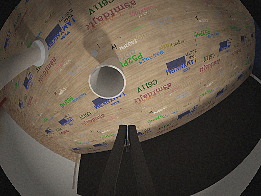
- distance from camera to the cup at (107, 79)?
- Roughly 21.2 centimetres.
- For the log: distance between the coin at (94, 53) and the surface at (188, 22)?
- Looks like 28.5 centimetres.
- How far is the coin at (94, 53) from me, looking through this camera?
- It's 20.7 centimetres away.
